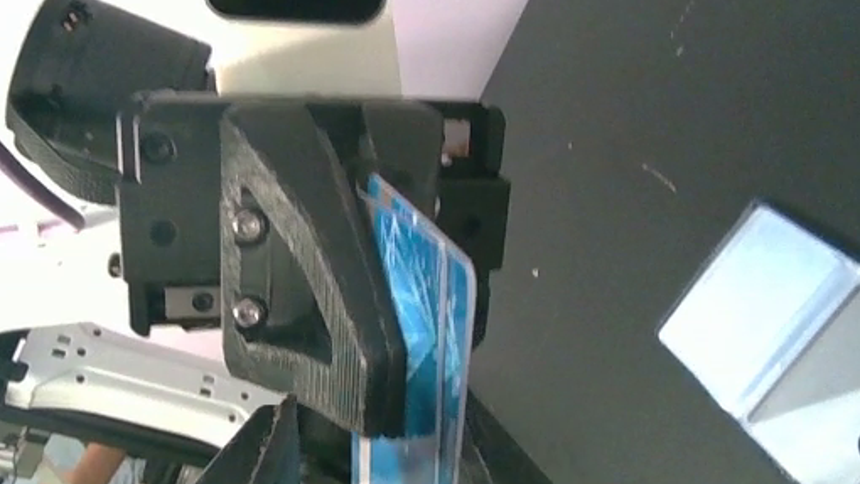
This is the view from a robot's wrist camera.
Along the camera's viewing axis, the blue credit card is nine centimetres out.
